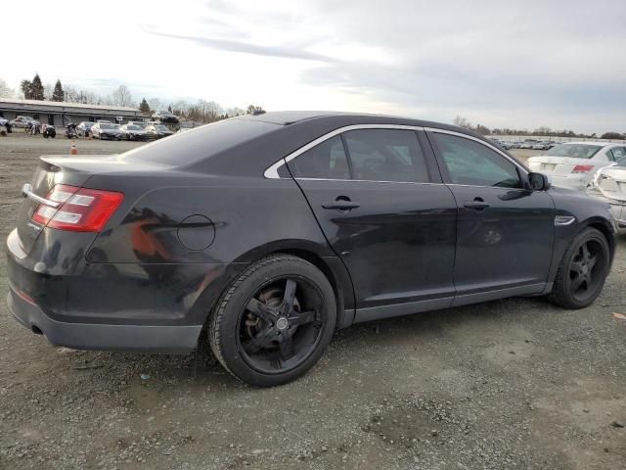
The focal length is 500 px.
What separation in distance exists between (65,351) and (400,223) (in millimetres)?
2384

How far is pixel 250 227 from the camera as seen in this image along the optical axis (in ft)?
9.11

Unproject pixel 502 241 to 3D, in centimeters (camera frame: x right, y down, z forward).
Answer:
(147, 5, 392)

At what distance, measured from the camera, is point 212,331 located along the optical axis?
280cm

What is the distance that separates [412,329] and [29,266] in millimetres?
2746

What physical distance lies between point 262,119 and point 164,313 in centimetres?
157

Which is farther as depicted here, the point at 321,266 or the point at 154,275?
the point at 321,266

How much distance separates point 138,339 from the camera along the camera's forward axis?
8.63 feet

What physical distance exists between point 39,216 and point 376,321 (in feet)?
8.56

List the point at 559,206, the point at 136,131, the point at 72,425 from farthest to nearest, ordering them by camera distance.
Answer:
the point at 136,131, the point at 559,206, the point at 72,425

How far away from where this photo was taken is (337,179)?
10.5ft

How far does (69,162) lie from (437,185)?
2407 mm

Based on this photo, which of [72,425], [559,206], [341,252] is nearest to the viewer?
[72,425]

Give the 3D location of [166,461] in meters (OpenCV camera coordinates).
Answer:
(-0.68, 1.05, 2.33)

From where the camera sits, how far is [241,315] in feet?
9.27

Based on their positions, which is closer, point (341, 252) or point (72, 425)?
point (72, 425)

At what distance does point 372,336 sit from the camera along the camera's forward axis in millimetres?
3873

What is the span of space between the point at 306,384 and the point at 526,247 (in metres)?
2.21

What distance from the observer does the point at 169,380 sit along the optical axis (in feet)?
10.1

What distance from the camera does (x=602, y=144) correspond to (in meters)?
12.1

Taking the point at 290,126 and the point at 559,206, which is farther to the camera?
the point at 559,206

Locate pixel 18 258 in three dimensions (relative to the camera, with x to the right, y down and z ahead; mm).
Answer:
(-1590, 129, 2715)

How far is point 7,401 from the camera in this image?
8.88ft
